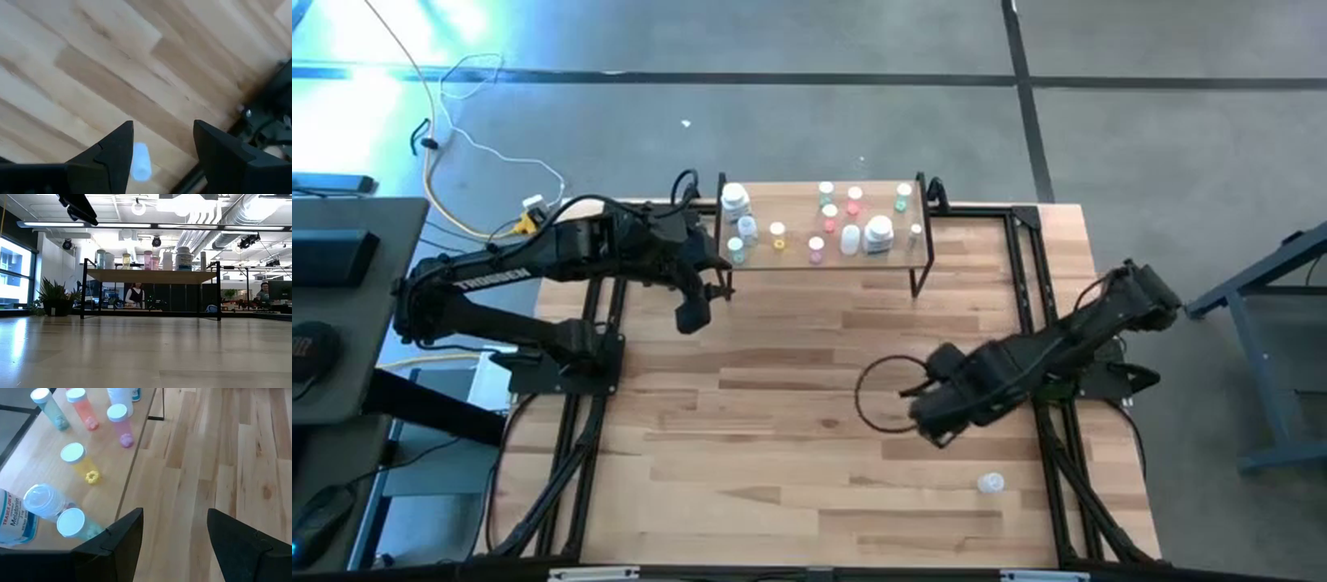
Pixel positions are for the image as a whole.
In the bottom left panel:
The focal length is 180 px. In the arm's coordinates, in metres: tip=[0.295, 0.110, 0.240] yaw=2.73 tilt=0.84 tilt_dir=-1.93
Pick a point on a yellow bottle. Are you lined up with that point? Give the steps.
Yellow bottle: at (74, 453)
Going straight down, the gripper lands at: (177, 558)
Error right in the picture ≈ -0.112 m
Error up in the picture ≈ 0.090 m
Picture right, in the arm's axes = (cos(yaw), sin(yaw)) = (cos(2.73), sin(2.73)) = (-0.916, 0.400)
Picture up, in the arm's axes = (-sin(yaw), cos(yaw)) = (-0.400, -0.916)
Move = error right × picture right + error up × picture up = -0.112 × (-0.916, 0.400) + 0.090 × (-0.400, -0.916) = (0.067, -0.127) m
New position = tip + move = (0.295, 0.110) + (0.067, -0.127) = (0.362, -0.017) m
Length of the move = √(0.067² + (-0.127)²) = 0.144 m
Lined up (within 0.02 m)? 0.144 ≥ 0.02, so no
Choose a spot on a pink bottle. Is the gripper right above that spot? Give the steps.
Pink bottle: at (118, 416)
Going straight down, the gripper lands at: (177, 558)
Error right in the picture ≈ -0.068 m
Error up in the picture ≈ 0.147 m
Picture right, in the arm's axes = (cos(yaw), sin(yaw)) = (cos(2.73), sin(2.73)) = (-0.916, 0.400)
Picture up, in the arm's axes = (-sin(yaw), cos(yaw)) = (-0.400, -0.916)
Move = error right × picture right + error up × picture up = -0.068 × (-0.916, 0.400) + 0.147 × (-0.400, -0.916) = (0.003, -0.162) m
New position = tip + move = (0.295, 0.110) + (0.003, -0.162) = (0.298, -0.052) m
Length of the move = √(0.003² + (-0.162)²) = 0.162 m
Lined up (within 0.02 m)? 0.162 ≥ 0.02, so no
